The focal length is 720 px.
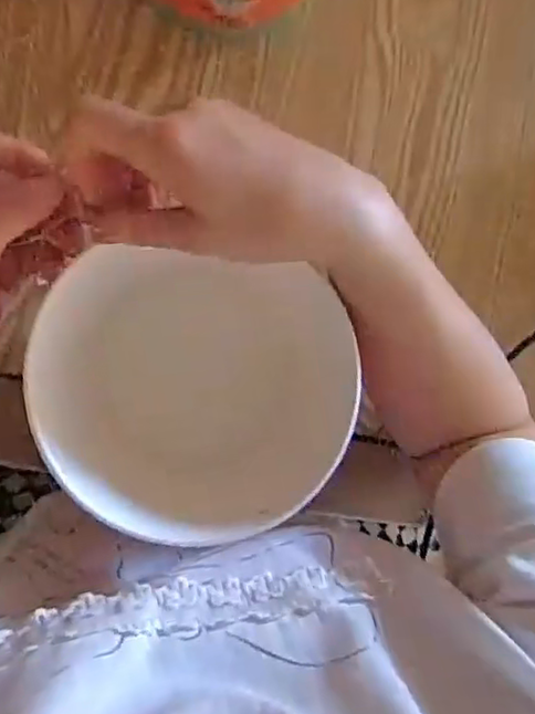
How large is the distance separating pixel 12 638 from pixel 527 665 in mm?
238

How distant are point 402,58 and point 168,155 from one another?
27.7 cm

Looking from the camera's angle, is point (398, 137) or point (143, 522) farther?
point (398, 137)

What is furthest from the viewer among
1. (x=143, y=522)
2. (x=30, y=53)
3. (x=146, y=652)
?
(x=30, y=53)

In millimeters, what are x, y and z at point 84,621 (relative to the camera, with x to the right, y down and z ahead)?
(-87, 126, 340)

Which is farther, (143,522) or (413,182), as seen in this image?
(413,182)

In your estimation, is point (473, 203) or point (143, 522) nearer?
point (143, 522)

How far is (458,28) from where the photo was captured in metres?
0.507

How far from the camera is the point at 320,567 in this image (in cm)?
38.7

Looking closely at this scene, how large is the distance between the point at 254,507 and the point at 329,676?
0.644 feet

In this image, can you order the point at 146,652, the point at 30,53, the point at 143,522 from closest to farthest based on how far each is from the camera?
the point at 146,652 < the point at 143,522 < the point at 30,53

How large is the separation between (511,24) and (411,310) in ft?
0.904

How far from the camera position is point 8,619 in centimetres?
37.0

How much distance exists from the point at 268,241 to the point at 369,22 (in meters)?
0.262

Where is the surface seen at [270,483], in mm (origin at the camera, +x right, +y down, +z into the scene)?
(2, 89, 504)

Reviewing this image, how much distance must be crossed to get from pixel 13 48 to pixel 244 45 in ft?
0.480

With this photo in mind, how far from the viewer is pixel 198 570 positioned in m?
0.383

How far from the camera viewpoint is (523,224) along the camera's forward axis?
0.519 meters

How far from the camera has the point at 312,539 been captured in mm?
412

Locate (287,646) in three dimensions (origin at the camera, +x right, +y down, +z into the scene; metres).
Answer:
(0.010, 0.138, 0.338)

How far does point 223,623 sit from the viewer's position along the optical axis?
35.1cm

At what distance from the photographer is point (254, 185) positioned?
0.300 m

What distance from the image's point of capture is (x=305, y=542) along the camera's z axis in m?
0.410
